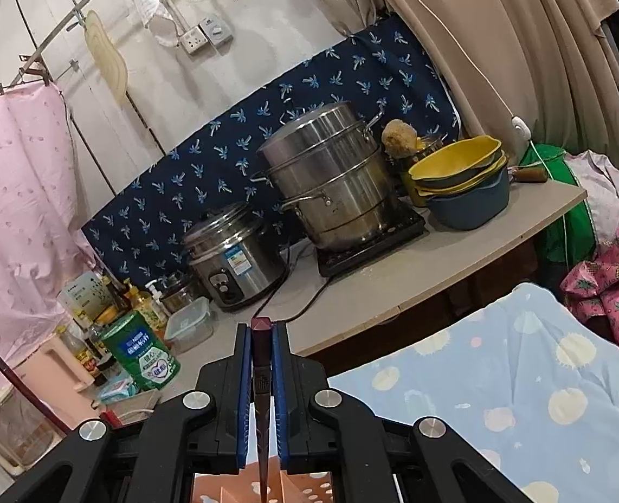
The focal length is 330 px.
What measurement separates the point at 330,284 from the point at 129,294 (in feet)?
2.421

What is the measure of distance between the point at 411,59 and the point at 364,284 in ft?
2.400

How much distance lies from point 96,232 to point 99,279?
196mm

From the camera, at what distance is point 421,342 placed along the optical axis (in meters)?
0.506

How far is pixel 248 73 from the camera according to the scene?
1080 mm

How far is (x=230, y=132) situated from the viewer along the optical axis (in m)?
1.035

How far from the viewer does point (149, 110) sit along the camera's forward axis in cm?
110.2

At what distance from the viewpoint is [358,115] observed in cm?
74.5

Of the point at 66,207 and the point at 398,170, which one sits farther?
the point at 66,207

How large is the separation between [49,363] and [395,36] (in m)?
1.353

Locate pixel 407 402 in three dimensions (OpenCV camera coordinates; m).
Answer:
(0.137, 0.201, 0.408)

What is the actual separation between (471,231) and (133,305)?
105.3 centimetres

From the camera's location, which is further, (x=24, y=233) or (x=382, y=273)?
(x=24, y=233)

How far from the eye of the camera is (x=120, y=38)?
0.987 metres

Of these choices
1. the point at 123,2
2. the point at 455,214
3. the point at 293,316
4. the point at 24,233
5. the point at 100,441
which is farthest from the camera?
the point at 123,2

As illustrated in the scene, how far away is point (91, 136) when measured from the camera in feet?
3.653

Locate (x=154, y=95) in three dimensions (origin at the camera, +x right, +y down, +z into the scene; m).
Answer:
(-0.571, -0.601, 1.083)

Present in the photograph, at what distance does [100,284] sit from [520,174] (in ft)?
4.818

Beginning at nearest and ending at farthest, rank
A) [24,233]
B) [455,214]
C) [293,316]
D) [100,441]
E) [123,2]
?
[100,441], [455,214], [293,316], [24,233], [123,2]

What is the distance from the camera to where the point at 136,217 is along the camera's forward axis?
1.131m

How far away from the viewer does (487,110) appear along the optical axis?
0.886 m

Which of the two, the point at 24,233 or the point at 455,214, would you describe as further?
the point at 24,233

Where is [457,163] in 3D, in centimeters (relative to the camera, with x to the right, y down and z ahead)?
(37.9, -21.9, 77.5)
